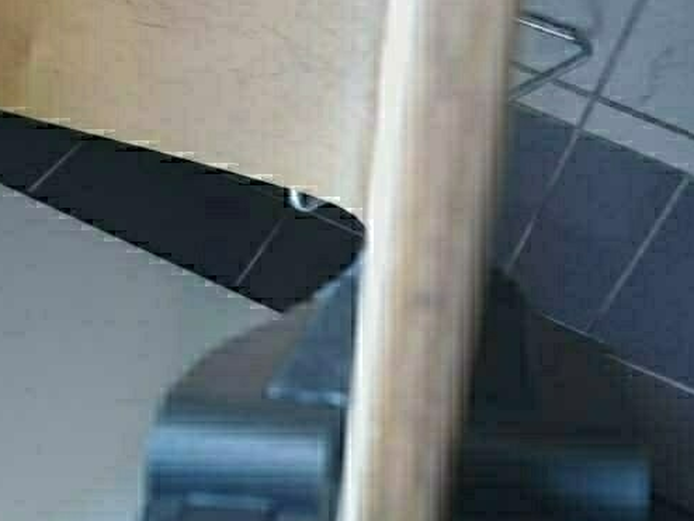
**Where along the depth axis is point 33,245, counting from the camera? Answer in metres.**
About 0.975 m.

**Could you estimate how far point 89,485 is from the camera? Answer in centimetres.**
About 81.9 cm.

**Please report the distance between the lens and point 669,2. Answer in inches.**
About 32.4 in.

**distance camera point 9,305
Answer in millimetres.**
About 913 mm.

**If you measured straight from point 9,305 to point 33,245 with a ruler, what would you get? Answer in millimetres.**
About 87 mm.

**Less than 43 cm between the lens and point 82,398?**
No.

